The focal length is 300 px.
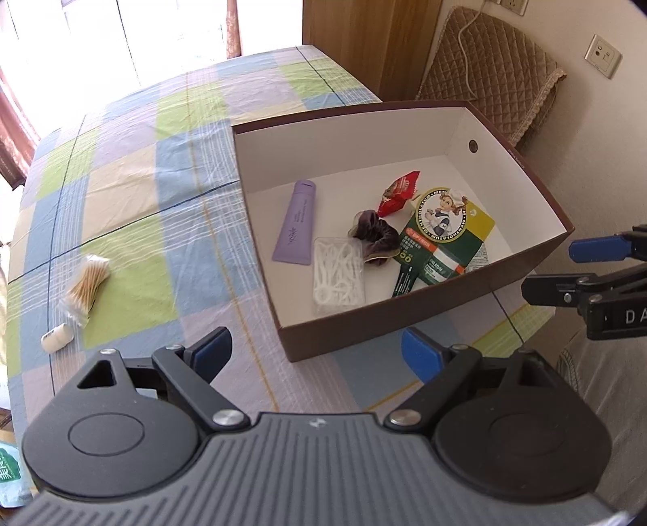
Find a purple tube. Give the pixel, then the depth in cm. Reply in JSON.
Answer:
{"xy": [294, 223], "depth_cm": 35.9}

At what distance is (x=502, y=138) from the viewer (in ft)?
1.06

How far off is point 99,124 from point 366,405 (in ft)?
2.45

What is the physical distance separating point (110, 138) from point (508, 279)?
0.73 metres

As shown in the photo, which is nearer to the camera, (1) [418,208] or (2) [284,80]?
(1) [418,208]

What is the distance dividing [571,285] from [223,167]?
0.45 metres

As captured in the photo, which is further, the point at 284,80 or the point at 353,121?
the point at 284,80

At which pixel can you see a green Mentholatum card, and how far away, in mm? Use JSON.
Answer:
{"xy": [440, 234], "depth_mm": 331}

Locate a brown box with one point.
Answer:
(404, 319)

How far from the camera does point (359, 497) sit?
39 mm

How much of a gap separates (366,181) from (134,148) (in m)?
0.42

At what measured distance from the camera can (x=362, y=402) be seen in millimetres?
277

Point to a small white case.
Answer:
[56, 336]

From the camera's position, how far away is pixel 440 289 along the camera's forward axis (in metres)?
0.23

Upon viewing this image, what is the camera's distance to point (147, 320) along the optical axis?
0.31 metres

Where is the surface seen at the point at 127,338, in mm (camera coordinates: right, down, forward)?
(-224, 94, 296)

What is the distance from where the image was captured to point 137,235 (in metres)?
0.37

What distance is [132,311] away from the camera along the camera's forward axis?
31.4cm

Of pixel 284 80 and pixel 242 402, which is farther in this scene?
pixel 284 80

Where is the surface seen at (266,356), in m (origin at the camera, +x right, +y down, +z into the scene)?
(-0.053, 0.101, 0.298)

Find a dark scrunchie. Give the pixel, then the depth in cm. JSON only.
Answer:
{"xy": [373, 234], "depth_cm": 34.3}

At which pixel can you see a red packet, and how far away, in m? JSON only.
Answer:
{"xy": [398, 192], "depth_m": 0.354}

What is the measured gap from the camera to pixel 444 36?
68.8 centimetres
